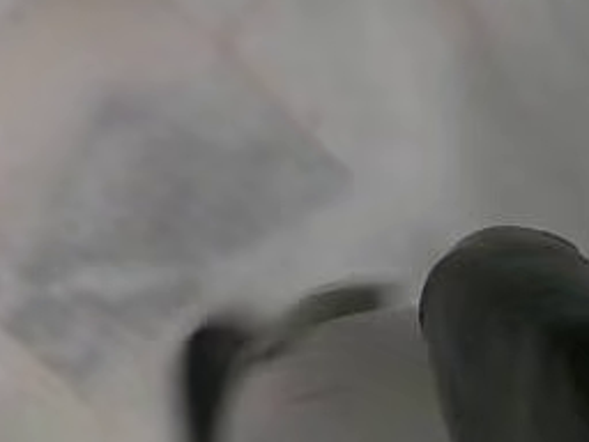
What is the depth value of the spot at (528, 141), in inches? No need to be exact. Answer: About 27 in.
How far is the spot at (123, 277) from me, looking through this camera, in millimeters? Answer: About 622 mm.
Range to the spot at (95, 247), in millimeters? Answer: About 620 mm.
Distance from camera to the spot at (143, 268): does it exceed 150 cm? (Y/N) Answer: N.
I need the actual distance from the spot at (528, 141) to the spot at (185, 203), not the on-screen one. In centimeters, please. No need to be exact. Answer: About 24 cm.
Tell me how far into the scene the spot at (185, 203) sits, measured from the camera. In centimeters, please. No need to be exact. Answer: About 63 cm.
